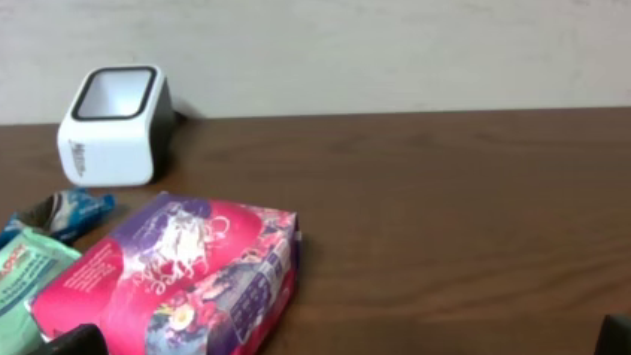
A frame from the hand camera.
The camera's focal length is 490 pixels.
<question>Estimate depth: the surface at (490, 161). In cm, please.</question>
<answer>48.0 centimetres</answer>
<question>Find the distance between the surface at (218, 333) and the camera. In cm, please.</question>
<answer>25.3 centimetres</answer>
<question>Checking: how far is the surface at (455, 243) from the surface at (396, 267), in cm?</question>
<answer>5.6 centimetres</answer>
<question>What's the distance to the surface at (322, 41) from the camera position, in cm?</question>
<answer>55.0 centimetres</answer>
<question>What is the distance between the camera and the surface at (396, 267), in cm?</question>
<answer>35.4 centimetres</answer>
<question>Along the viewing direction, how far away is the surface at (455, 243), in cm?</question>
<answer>37.4 centimetres</answer>
